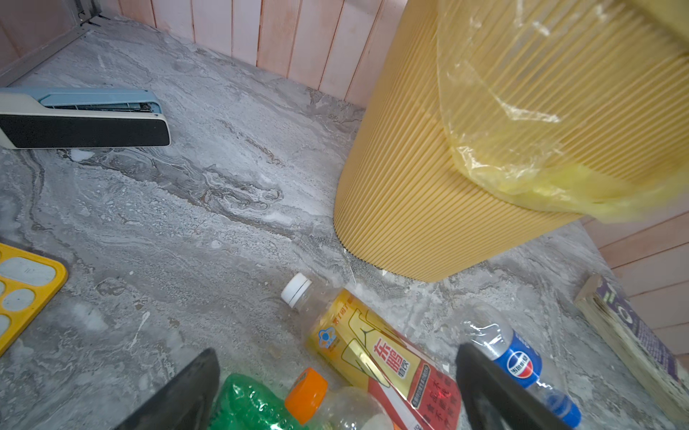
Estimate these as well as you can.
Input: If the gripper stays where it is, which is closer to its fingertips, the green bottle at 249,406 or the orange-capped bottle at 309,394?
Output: orange-capped bottle
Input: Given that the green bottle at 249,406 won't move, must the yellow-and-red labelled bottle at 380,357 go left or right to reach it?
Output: left
